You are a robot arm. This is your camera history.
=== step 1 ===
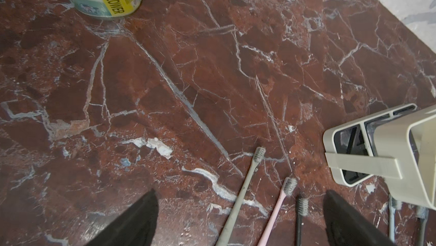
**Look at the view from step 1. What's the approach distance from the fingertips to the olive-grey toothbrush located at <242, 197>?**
8.2 cm

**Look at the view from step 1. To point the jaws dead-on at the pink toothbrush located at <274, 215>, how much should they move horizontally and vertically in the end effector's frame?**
right 4.6 cm, down 14.1 cm

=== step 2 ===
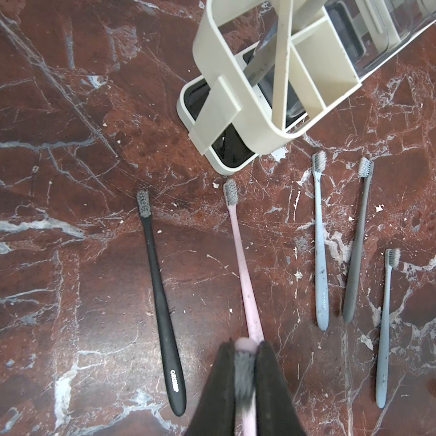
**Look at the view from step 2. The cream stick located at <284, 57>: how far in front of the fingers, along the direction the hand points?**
9.4 cm

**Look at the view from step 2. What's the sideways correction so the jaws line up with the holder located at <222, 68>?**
left 1.2 cm

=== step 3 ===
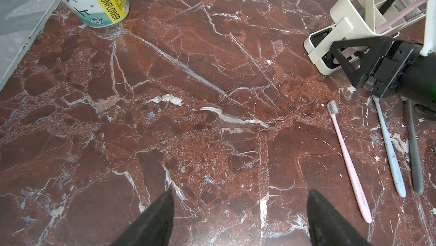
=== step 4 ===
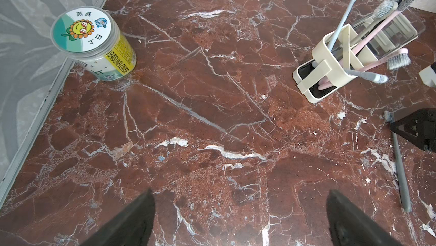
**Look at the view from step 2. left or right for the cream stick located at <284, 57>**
right

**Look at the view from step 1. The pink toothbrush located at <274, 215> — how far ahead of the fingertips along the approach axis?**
7.8 cm

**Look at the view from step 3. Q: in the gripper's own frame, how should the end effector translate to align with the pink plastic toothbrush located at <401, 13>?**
right 22.1 cm, up 8.2 cm

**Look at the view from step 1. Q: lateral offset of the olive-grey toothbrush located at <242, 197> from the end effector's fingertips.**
right 0.4 cm

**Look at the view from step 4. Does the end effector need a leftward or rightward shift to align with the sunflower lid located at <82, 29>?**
left

